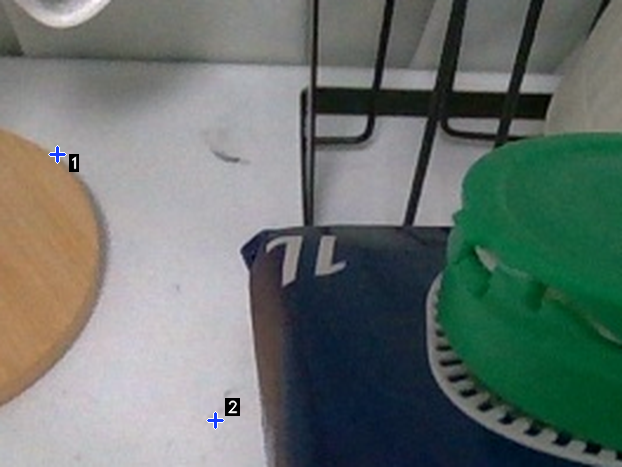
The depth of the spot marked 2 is 28.8 cm.
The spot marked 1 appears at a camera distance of 35.7 cm.
